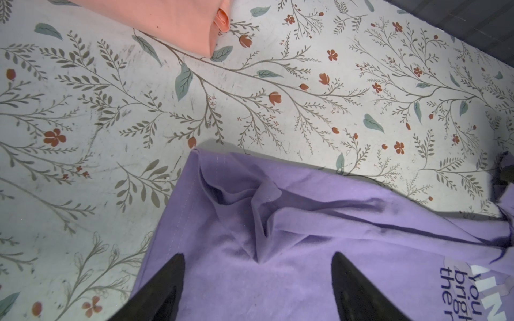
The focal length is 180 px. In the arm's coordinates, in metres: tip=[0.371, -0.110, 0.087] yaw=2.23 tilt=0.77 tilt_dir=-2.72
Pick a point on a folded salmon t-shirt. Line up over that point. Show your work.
Folded salmon t-shirt: at (181, 22)
Where the gripper would land: (237, 245)
Gap right in the image ≈ -0.061 m
Gap up in the image ≈ 0.180 m
Image right, in the arm's axes = (cos(yaw), sin(yaw)) = (cos(2.23), sin(2.23)) = (-0.612, 0.790)
Image up, in the arm's axes = (-sin(yaw), cos(yaw)) = (-0.790, -0.612)
Move = gap right × image right + gap up × image up = -0.061 × (-0.612, 0.790) + 0.180 × (-0.790, -0.612) = (-0.105, -0.158) m
New position = tip + move = (0.371, -0.110) + (-0.105, -0.158) = (0.266, -0.268) m
Distance to move = √((-0.105)² + (-0.158)²) = 0.190 m
Lined up before moving (within 0.02 m)? 0.190 ≥ 0.02, so no
